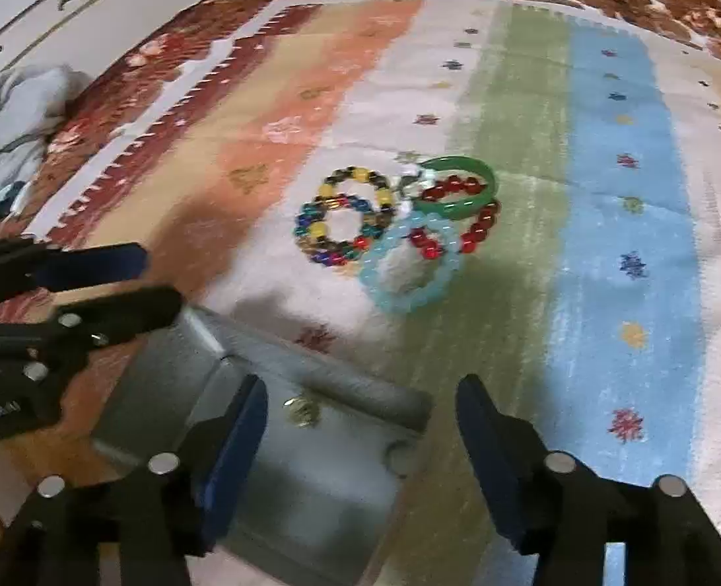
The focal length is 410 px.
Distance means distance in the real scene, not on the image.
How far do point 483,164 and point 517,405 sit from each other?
7.21 inches

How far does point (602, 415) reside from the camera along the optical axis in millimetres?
191

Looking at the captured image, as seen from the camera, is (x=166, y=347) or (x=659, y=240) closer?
(x=166, y=347)

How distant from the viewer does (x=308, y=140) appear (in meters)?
0.360

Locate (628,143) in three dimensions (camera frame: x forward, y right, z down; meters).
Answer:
(0.298, 0.249, -0.138)

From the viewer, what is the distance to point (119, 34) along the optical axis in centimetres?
64.5

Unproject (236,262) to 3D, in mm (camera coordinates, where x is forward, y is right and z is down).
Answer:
(290, -91, -22)

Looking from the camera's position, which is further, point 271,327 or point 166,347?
point 271,327

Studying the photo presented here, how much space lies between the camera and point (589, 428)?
0.189m

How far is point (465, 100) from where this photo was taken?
14.24 inches

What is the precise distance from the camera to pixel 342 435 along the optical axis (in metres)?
0.213

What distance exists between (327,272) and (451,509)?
17.0 centimetres

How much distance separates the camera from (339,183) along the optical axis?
32.2 cm

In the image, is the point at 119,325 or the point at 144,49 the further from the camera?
the point at 144,49

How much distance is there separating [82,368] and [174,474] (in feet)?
0.221

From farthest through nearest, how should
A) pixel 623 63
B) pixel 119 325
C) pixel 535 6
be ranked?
pixel 535 6, pixel 623 63, pixel 119 325

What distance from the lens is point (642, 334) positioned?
0.210 meters

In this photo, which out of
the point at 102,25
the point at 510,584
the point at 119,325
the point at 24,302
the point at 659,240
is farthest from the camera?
the point at 102,25

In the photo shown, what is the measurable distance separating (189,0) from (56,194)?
69.8cm

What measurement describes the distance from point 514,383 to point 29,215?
550 mm

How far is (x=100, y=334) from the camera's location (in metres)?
0.118

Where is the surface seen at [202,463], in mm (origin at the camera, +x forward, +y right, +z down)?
(76, -33, 36)

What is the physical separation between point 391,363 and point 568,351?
106mm
